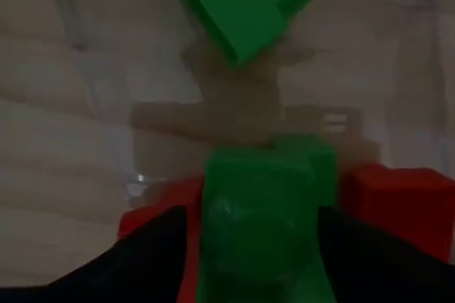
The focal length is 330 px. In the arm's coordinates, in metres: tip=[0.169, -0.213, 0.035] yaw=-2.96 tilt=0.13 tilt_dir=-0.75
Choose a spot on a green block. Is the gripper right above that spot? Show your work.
Green block: at (266, 211)
Where the gripper would land: (255, 217)
Offset right in the image ≈ 0.003 m
Offset up in the image ≈ 0.005 m
Image right, in the arm's axes = (cos(yaw), sin(yaw)) = (cos(-2.96), sin(-2.96)) = (-0.984, -0.181)
Image up, in the arm's axes = (-sin(yaw), cos(yaw)) = (0.181, -0.984)
Move = offset right × image right + offset up × image up = 0.003 × (-0.984, -0.181) + 0.005 × (0.181, -0.984) = (-0.002, -0.005) m
Target = tip + move = (0.169, -0.213) + (-0.002, -0.005) = (0.167, -0.218) m
Length of the move = √((-0.002)² + (-0.005)²) = 0.005 m
Lined up (within 0.02 m)? 0.005 < 0.02, so yes
